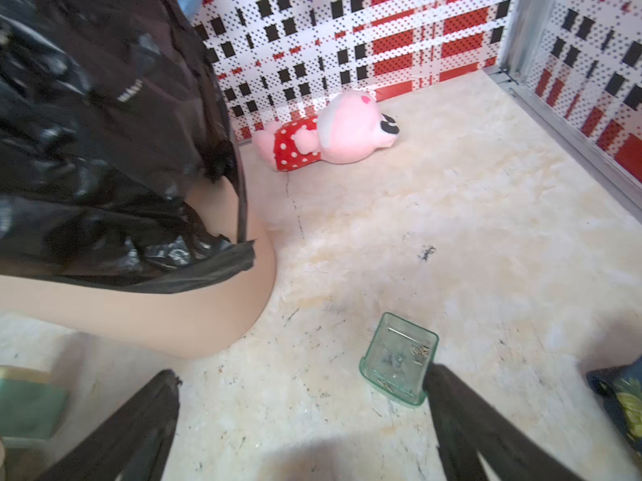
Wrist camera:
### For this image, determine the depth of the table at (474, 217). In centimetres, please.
34.5

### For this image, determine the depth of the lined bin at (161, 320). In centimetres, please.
22.7

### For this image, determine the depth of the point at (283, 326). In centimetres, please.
31.4

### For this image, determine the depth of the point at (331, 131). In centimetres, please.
36.7

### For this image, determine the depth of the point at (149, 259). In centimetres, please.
15.7

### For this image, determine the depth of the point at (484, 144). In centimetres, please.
40.5

